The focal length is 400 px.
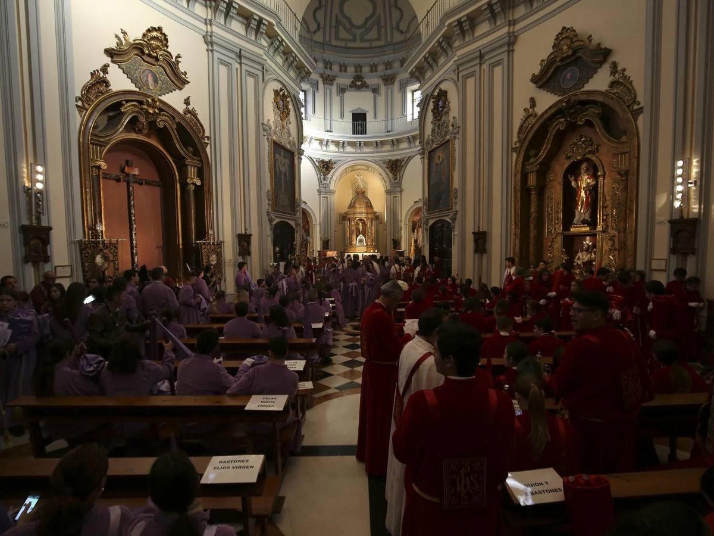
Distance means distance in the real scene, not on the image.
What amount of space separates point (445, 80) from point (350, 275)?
25.3 ft

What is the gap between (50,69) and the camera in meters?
7.95

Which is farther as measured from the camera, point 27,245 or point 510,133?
point 510,133

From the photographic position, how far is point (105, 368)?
381 centimetres

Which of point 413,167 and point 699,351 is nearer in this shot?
point 699,351

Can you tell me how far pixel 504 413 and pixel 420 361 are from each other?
0.73m

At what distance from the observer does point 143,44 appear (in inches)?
388

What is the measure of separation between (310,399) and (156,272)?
3.72m

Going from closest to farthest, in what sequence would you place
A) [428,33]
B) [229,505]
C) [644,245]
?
[229,505], [644,245], [428,33]

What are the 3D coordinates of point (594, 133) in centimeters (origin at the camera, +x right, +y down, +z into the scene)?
(599, -338, 994)

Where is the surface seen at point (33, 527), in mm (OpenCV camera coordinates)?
(-1249, 1002, 1572)

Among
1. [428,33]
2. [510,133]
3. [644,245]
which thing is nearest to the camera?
[644,245]

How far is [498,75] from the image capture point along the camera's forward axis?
38.5 feet

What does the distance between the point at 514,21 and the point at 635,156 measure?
553 cm

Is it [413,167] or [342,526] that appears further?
[413,167]

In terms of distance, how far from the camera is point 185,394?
3.79 meters

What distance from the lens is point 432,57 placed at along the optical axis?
1471 cm

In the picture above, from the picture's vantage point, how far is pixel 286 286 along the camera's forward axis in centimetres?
1059

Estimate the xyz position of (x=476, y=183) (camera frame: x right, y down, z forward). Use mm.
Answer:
(3791, -2674, 12510)

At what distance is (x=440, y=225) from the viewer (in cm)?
1539

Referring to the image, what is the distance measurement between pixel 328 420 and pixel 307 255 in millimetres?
16242

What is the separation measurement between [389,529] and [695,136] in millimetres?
8695

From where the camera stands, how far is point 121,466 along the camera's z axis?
102 inches
